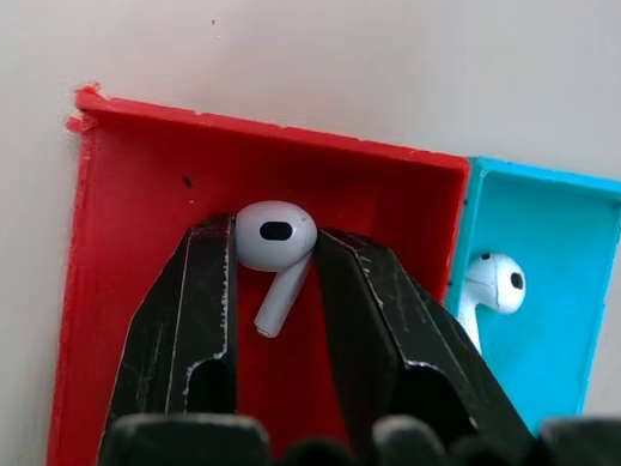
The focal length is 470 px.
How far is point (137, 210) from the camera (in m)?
0.103
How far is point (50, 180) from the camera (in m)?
0.101
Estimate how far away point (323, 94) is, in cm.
11.1
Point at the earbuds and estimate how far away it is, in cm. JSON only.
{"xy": [275, 237], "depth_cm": 9.3}
